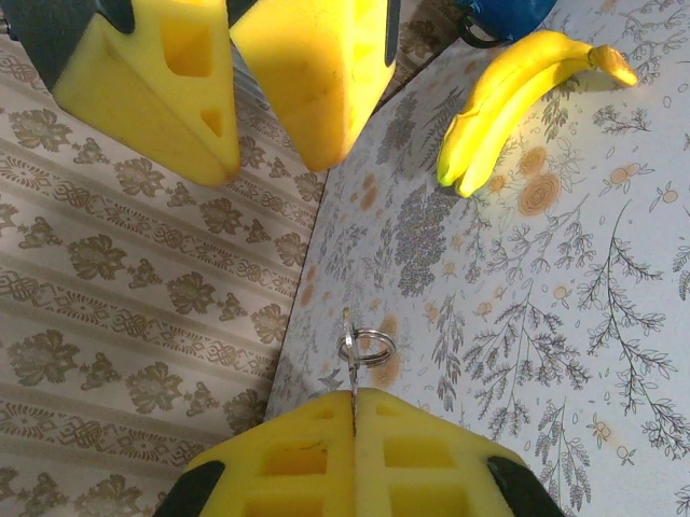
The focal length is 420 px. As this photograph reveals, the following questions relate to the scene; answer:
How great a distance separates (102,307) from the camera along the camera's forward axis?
55.8cm

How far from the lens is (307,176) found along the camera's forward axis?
0.82m

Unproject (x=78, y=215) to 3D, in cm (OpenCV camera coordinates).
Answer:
(-37.3, -6.0, 57.3)

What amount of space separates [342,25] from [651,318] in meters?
0.24

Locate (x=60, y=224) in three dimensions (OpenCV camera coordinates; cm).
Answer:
(-38.6, -4.7, 55.8)

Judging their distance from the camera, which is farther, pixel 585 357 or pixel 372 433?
pixel 585 357

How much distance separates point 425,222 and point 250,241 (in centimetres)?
34.3

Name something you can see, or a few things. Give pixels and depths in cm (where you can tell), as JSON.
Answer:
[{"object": "silvery key", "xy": [353, 372]}, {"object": "yellow banana", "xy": [518, 91], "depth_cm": 38.0}]

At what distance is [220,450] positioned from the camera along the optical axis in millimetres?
68

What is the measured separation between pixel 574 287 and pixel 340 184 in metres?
0.52

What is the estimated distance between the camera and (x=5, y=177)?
0.54 meters

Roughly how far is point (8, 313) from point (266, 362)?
33.8 cm

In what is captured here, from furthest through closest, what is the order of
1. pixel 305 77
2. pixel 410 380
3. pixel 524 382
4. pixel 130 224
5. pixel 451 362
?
pixel 130 224
pixel 410 380
pixel 451 362
pixel 524 382
pixel 305 77

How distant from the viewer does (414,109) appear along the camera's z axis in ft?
2.06

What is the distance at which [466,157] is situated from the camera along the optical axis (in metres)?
0.40

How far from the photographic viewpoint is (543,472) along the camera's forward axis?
257 mm

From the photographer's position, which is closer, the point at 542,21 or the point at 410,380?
the point at 410,380

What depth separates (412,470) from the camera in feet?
0.20
